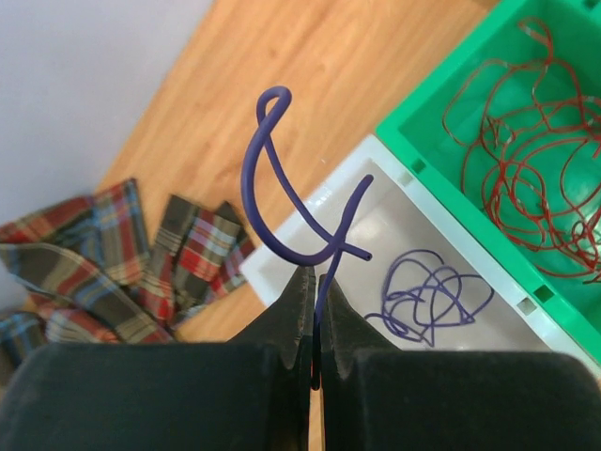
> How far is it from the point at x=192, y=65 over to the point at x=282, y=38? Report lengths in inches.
4.0
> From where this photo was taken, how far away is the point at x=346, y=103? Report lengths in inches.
12.9
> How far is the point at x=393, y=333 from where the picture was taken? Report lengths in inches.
11.5
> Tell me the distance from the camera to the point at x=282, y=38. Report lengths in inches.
14.3
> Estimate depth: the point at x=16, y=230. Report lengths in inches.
16.4
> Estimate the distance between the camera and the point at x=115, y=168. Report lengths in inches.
17.5
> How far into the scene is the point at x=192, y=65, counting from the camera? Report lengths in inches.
16.0
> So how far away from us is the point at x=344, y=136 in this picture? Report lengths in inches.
12.9
